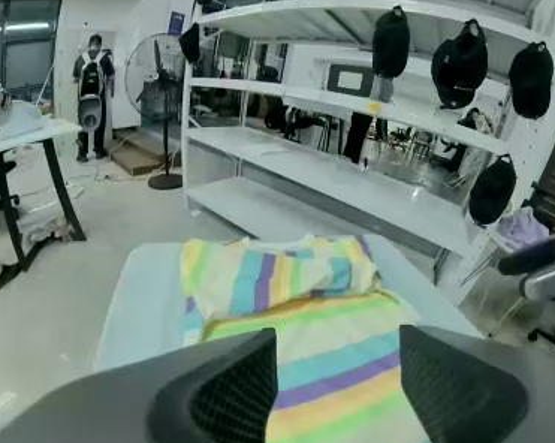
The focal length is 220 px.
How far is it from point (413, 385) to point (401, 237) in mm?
1602

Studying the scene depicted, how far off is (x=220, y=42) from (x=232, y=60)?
0.532 meters

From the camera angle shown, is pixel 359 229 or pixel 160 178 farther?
pixel 160 178

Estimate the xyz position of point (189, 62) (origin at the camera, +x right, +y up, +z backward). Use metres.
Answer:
(-0.643, 1.057, -1.351)

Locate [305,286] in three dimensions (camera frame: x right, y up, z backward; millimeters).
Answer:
(44, -108, -362)

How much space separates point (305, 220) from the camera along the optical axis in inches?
63.75

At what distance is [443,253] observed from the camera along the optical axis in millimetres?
1246

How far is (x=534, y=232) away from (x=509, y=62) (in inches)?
30.94

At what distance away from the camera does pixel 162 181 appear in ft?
7.556

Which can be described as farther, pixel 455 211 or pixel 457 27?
pixel 455 211

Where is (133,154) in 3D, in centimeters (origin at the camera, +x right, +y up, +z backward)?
(-189.0, 83.9, -277.0)

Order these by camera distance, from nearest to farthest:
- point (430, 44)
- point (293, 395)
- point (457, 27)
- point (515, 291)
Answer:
point (293, 395)
point (457, 27)
point (430, 44)
point (515, 291)

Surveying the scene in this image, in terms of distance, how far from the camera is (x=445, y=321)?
13.04 inches

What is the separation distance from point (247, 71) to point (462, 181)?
332.5cm

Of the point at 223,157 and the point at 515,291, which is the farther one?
the point at 223,157

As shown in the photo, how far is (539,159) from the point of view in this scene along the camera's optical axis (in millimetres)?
598

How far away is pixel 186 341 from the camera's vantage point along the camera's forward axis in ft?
0.956

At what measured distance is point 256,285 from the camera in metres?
0.364

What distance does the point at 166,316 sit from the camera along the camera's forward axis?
13.07 inches

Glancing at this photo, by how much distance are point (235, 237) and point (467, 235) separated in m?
1.444

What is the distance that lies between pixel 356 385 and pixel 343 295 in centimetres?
16.3

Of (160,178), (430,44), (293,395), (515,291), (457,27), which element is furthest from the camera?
(160,178)

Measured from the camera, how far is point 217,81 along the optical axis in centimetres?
126.2
